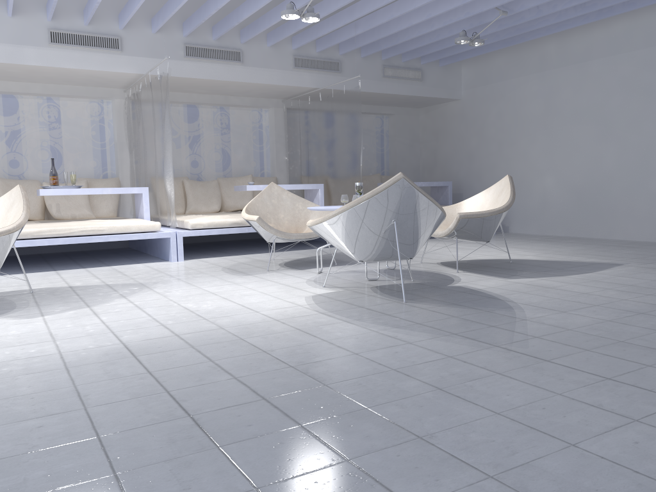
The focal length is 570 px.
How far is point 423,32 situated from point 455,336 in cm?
503

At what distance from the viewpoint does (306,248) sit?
6620mm

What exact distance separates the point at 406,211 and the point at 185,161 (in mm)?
5133

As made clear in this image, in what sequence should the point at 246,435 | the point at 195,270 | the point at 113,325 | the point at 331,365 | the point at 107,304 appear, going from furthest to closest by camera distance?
1. the point at 195,270
2. the point at 107,304
3. the point at 113,325
4. the point at 331,365
5. the point at 246,435

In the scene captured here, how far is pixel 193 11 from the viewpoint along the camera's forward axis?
6529 millimetres

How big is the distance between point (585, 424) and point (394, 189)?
1926mm

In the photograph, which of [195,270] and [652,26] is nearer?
[195,270]

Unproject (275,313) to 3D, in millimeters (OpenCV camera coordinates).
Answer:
(-286, 370, 3111)

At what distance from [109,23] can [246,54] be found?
159 cm

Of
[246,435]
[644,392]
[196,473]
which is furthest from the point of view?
[644,392]

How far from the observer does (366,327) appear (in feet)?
9.03

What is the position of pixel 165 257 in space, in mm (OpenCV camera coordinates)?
(-1652, 114, 5779)

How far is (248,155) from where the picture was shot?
8279 mm

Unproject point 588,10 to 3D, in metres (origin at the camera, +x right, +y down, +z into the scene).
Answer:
(2.73, -2.47, 5.95)

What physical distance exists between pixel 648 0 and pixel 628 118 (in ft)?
4.17

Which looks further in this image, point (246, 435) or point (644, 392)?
point (644, 392)

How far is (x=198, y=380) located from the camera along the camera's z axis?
2.03 meters

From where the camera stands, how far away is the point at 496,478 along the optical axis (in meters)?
1.30

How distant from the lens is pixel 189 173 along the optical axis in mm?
7848

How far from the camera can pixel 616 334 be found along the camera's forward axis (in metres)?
2.51

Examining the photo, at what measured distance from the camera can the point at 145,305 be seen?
3.42m

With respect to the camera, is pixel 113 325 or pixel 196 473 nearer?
pixel 196 473

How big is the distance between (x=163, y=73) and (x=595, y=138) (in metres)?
5.03
